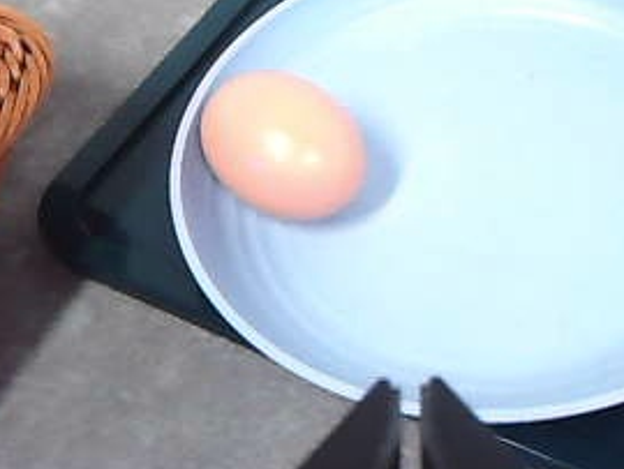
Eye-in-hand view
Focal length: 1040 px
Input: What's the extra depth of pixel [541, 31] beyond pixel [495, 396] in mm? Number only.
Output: 85
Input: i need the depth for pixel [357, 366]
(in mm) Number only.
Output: 295
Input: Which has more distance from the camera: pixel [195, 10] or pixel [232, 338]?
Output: pixel [195, 10]
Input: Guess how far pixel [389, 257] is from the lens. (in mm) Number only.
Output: 326
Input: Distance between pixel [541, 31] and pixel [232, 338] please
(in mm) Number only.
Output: 158
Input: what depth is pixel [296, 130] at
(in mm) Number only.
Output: 315
